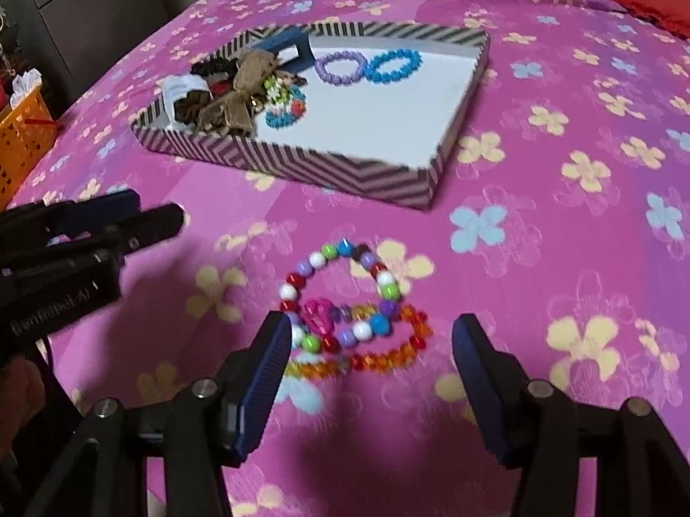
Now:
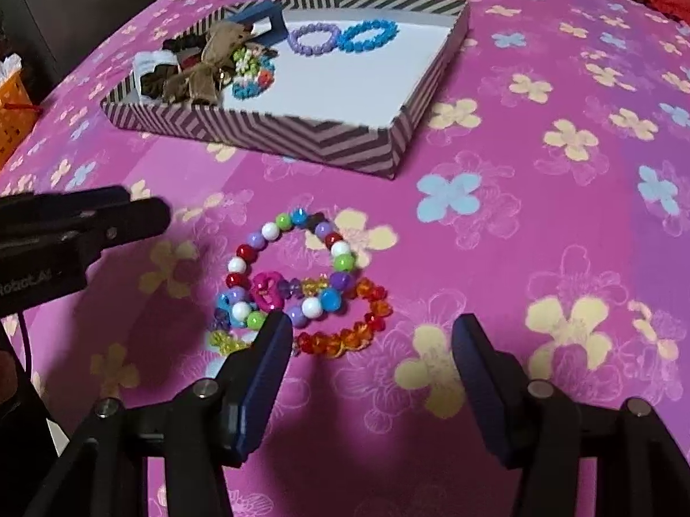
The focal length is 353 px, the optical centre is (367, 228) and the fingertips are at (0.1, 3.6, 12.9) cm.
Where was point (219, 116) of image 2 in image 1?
[260, 147]
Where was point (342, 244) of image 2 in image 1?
[387, 274]
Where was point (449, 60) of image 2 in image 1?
[472, 93]
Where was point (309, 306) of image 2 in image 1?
[360, 330]
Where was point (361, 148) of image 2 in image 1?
[401, 184]
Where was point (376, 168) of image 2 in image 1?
[413, 202]
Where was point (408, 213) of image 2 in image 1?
[443, 244]
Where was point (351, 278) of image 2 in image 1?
[397, 304]
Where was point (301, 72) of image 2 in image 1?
[332, 102]
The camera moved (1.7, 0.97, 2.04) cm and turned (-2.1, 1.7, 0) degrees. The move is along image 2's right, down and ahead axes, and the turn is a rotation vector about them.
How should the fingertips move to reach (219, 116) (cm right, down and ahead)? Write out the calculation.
Same point in image 1: (260, 147)
Lens distortion: too large to triangulate
Depth by eye ≈ 21.3 cm
Right of the camera ≈ -9.9 cm
Down from the camera ≈ -7.6 cm
From the fingertips = (right, down, depth) - fingertips = (-9.9, -7.6, 21.3) - (0.1, 3.6, 12.9) = (-10.0, -11.2, 8.4) cm
Between the fingers? no
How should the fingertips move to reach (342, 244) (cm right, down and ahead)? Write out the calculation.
Same point in image 1: (387, 274)
Lens distortion: small
Without the rotation = (387, 274) rotated by (2.1, -1.7, 0) degrees = (376, 261)
Parallax in x = 376 - 342 = 34 px
Pixels from centre = 376 - 367 = 9 px
Depth = (focal length × move right - pixels from centre × move ahead) / parallax = (353 × 1.7 - 9 × 2.04) / 34 = (600.1 - 18.36) / 34 = 581.74 / 34 = 17.1 cm
Right of the camera = (x - centre x) × depth / focal length = (342 - 367) × 17.1 / 353 = -1.2 cm
Down from the camera = (y - centre y) × depth / focal length = (244 - 228) × 17.1 / 353 = 0.8 cm
From the fingertips = (right, down, depth) - fingertips = (-1.2, 0.8, 17.1) - (0.1, 3.6, 12.9) = (-1.3, -2.8, 4.2) cm
Between the fingers? no
